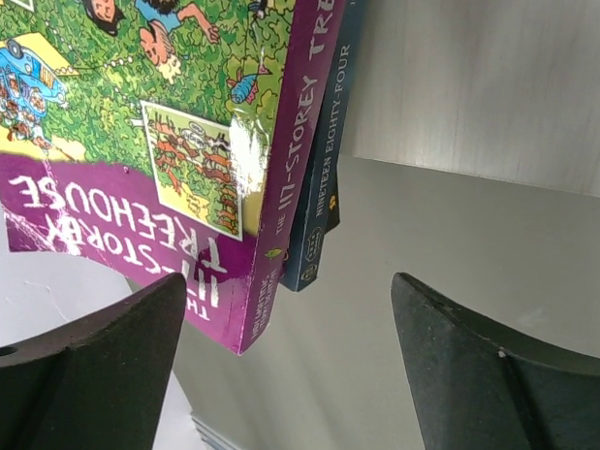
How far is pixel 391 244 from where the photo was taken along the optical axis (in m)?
0.26

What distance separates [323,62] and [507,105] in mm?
60

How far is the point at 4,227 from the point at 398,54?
68.5 cm

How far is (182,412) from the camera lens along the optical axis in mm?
810

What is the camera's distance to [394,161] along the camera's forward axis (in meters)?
0.15

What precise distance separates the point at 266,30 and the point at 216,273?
8.7cm

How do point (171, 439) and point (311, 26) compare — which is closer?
point (311, 26)

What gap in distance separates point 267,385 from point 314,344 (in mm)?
158

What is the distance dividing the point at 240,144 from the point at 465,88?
7.6cm

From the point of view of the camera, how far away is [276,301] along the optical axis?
379 millimetres

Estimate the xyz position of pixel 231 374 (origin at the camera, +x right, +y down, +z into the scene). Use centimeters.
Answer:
(-10.1, 21.9, 55.1)

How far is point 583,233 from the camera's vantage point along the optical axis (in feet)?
0.58

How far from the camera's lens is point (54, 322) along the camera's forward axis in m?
0.64

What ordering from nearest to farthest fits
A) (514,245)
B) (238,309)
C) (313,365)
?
(238,309), (514,245), (313,365)

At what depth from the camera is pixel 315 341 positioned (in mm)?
365

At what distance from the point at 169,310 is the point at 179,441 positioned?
834 millimetres

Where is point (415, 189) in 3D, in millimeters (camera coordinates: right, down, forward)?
(68, -21, 225)

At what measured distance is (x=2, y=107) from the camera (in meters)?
0.16

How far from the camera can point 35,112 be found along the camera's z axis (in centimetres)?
15.4

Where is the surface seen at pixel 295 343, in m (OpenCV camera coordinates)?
(-0.005, 0.124, 0.393)

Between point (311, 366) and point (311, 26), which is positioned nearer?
point (311, 26)

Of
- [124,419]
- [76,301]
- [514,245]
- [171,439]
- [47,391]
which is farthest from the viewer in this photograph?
[171,439]

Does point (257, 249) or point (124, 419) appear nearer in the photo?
point (124, 419)
